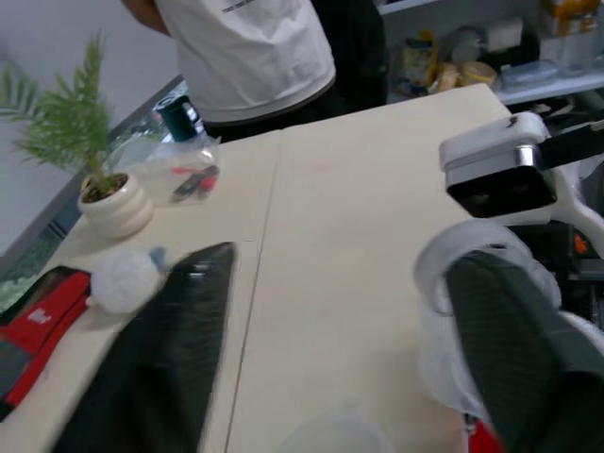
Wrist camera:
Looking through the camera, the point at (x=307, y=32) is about eighty-six centimetres away.
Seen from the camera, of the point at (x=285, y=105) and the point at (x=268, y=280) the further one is the point at (x=285, y=105).
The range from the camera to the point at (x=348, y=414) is thirty centimetres.
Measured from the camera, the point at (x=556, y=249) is eighteen centimetres away.
